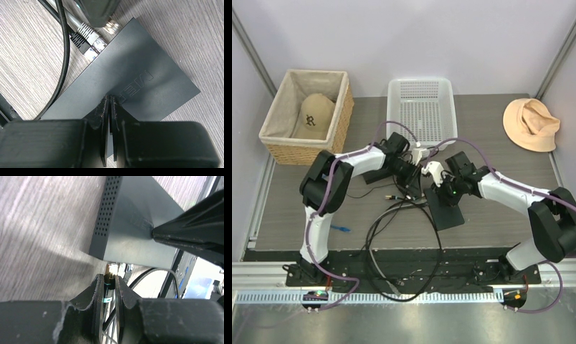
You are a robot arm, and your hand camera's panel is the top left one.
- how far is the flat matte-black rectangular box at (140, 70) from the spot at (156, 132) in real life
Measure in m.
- 0.108 m
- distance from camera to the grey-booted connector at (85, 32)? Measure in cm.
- 14.3 cm
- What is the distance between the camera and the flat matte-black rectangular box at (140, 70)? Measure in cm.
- 13.6 cm
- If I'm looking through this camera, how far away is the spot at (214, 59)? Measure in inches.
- 5.8 in
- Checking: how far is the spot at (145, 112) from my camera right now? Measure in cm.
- 15.0 cm
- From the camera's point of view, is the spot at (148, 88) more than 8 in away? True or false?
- False
